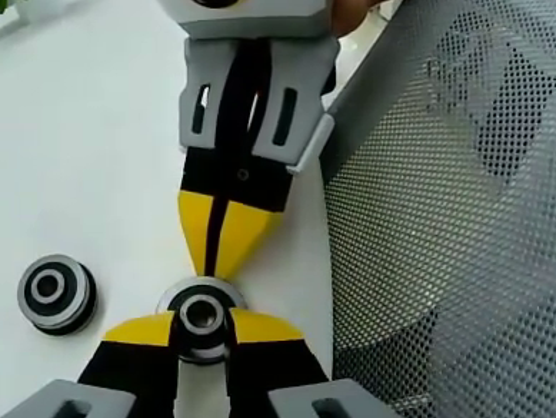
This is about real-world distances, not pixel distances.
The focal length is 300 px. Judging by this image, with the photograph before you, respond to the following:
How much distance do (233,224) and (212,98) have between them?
0.06 m

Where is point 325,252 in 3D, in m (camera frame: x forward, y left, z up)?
(0.179, -0.029, -0.026)

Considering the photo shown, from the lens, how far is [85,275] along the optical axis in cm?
12.9

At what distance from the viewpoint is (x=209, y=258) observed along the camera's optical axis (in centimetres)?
14.8

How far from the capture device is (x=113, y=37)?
0.36 m

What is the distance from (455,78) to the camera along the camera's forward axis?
157mm

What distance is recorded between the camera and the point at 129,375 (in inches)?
2.65

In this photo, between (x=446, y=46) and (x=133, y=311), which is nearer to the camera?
(x=133, y=311)

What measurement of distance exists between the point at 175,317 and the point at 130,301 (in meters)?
0.05

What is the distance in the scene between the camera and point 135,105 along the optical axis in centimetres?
24.7

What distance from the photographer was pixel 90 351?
0.12 meters

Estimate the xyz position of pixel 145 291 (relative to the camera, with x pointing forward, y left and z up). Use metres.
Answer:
(0.146, 0.068, -0.045)

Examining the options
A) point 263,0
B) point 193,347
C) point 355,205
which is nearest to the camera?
point 263,0

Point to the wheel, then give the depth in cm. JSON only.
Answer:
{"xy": [202, 314], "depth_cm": 13.1}

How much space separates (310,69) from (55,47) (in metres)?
0.47

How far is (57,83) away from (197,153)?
27.6cm

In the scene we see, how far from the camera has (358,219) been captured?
0.689 ft

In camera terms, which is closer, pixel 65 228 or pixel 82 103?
pixel 65 228
